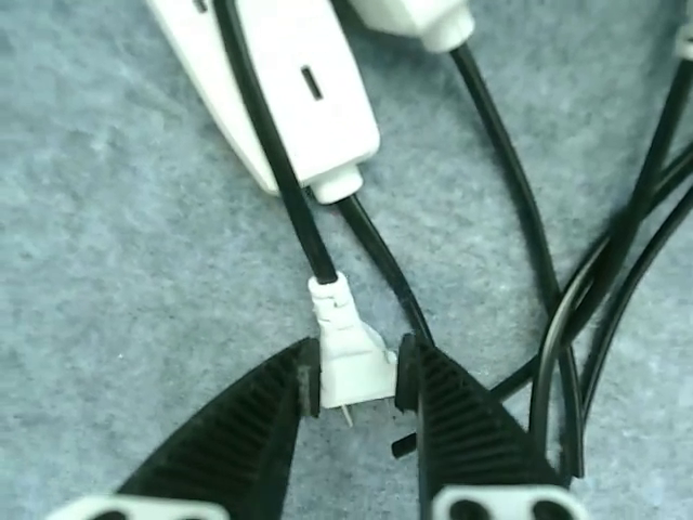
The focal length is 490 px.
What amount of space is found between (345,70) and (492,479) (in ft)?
0.253

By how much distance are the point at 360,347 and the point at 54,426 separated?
0.105m

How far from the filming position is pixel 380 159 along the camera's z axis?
0.119 metres

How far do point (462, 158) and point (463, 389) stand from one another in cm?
5.5

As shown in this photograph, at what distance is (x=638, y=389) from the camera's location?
0.149 meters

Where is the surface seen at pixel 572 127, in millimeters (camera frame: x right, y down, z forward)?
(51, -32, 117)

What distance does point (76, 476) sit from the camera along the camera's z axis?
0.160 meters

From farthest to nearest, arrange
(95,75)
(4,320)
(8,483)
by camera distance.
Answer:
1. (8,483)
2. (4,320)
3. (95,75)

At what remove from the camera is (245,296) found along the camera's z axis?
0.133 m

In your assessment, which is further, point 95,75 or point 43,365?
point 43,365

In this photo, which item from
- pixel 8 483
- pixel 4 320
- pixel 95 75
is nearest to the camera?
pixel 95 75

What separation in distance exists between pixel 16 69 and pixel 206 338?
0.079 m

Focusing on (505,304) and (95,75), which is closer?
(95,75)

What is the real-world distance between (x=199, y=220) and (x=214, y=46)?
4.7 cm

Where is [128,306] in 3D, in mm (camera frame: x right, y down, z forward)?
(-63, 12, 134)

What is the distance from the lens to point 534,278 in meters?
0.133

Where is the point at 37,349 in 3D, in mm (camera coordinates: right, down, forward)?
(-92, 25, 140)

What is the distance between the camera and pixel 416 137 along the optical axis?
0.117 metres

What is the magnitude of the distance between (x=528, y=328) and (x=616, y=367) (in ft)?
0.103

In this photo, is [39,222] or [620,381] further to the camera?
[620,381]

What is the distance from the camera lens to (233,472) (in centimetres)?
8.1

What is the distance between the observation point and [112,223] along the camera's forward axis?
12.4 centimetres

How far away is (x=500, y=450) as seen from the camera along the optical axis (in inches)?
3.45
